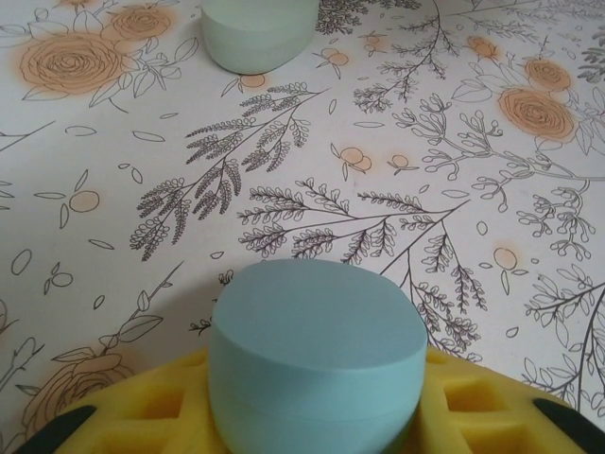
Okay, the point at 265,283 versus the blue case located at 317,359: which one's closer to the camera? Tell me briefly.
Answer: The blue case located at 317,359 is nearer the lens.
Okay, the point at 373,259 versus the point at 336,65: which one's closer to the camera? Tell me briefly.
Answer: The point at 373,259 is nearer the lens.
Okay, the point at 77,35 versus the point at 125,273: which one's closer to the camera? Tell me briefly.
Answer: The point at 125,273 is nearer the lens.
Okay, the point at 294,150 versus the point at 155,352: which one's closer to the camera? Tell me briefly.
Answer: The point at 155,352 is nearer the lens.
How much is the distance from the blue case located at 317,359 to the point at 294,150? Tell me briefly.
Answer: Just about 10.8 cm.
Roughly how far is the point at 155,352 from the point at 373,259 in the actual scene? Tell me briefly.
Answer: Best guess: 7.3 cm.
